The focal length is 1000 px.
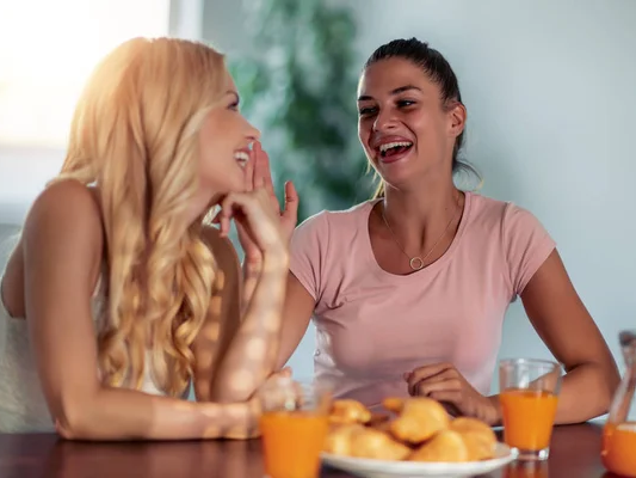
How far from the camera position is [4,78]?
3509 millimetres

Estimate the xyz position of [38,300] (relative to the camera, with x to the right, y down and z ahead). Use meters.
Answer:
(-0.39, 0.08, 1.39)

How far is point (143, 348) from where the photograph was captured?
157 cm

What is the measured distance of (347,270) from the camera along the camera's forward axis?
210cm

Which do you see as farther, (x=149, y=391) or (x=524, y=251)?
(x=524, y=251)

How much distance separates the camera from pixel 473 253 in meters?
2.08

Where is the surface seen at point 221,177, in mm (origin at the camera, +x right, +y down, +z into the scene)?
(-158, -100, 1639)

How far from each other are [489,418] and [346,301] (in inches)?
21.9

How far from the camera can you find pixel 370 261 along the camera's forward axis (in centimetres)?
211

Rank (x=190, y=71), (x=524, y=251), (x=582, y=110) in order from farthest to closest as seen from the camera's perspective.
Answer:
(x=582, y=110) > (x=524, y=251) > (x=190, y=71)

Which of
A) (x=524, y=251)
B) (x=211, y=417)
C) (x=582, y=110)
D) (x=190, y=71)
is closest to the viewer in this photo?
(x=211, y=417)

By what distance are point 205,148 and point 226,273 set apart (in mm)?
271

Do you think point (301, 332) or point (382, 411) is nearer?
point (382, 411)

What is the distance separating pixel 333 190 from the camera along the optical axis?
365 cm

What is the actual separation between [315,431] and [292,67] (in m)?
2.70

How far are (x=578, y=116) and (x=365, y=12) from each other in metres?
0.91

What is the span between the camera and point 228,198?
1.66m

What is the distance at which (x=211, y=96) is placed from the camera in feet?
5.28

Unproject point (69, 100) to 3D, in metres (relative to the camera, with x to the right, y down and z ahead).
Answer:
(-0.88, -0.49, 3.57)

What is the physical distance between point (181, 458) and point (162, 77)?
2.08 feet

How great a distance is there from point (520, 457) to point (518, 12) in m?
2.66

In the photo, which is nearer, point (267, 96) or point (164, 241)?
point (164, 241)

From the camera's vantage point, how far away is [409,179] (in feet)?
6.92
